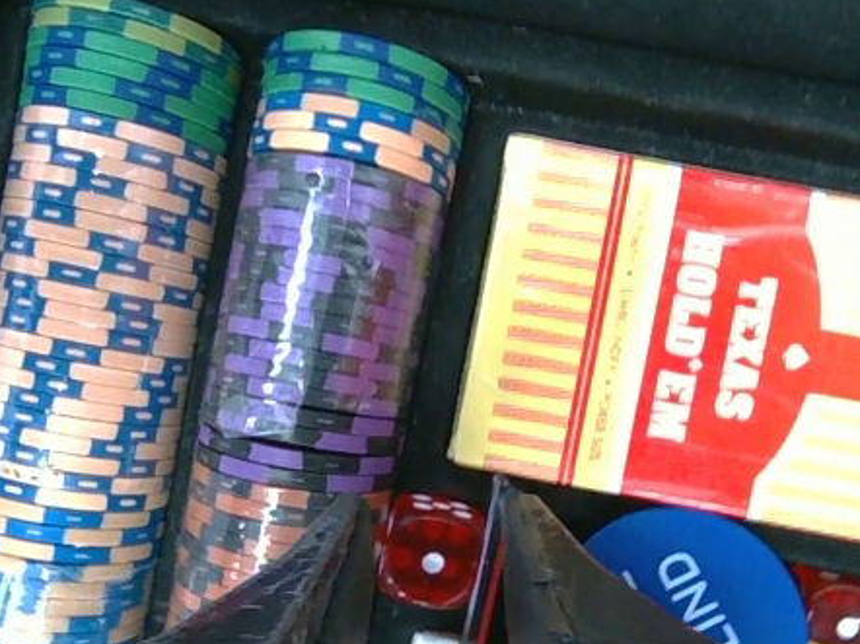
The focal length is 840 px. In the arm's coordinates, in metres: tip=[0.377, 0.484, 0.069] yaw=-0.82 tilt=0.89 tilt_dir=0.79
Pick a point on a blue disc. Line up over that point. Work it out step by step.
Blue disc: at (683, 553)
Where the gripper would land: (447, 497)
Offset right in the image ≈ 0.046 m
Offset up in the image ≈ -0.010 m
Image right, in the arm's axes = (cos(yaw), sin(yaw)) = (cos(-0.82), sin(-0.82)) = (0.682, -0.731)
Image up, in the arm's axes = (-sin(yaw), cos(yaw)) = (0.731, 0.682)
Move = offset right × image right + offset up × image up = 0.046 × (0.682, -0.731) + (-0.010) × (0.731, 0.682) = (0.024, -0.040) m
New position = tip + move = (0.377, 0.484) + (0.024, -0.040) = (0.401, 0.444) m
Length of the move = √(0.024² + (-0.040)²) = 0.047 m
Lined up already (within 0.02 m)? 0.047 ≥ 0.02, so no
